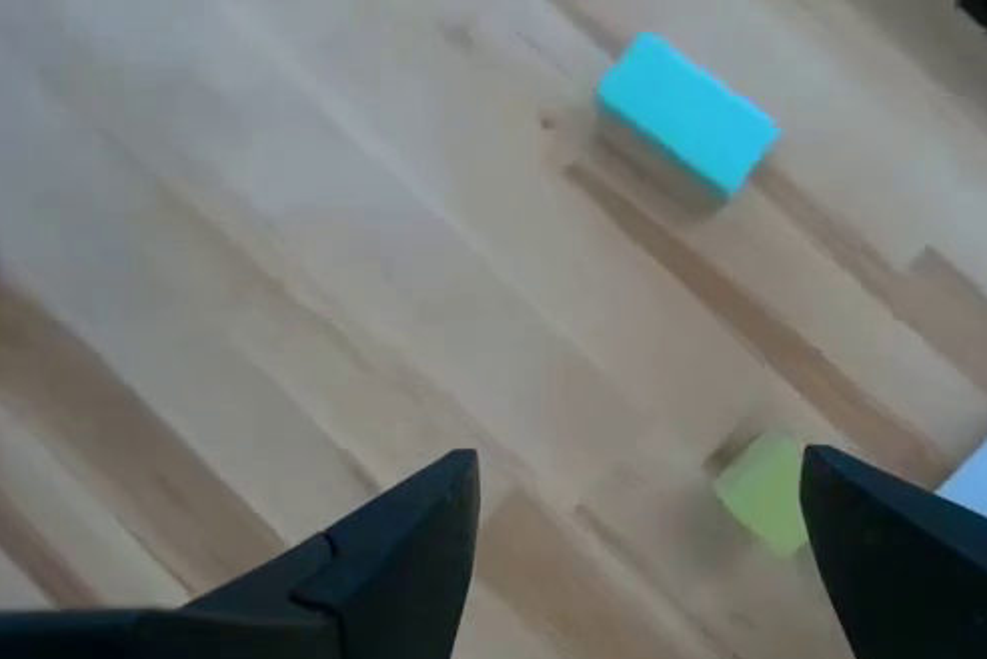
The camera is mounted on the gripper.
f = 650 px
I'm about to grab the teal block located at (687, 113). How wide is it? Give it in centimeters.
3.0 cm

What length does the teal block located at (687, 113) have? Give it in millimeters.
60 mm

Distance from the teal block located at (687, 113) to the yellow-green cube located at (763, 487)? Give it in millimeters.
131 mm

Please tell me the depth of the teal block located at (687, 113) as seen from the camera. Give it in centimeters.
22.6 cm

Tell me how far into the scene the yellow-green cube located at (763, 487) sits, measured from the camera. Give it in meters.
0.212 m

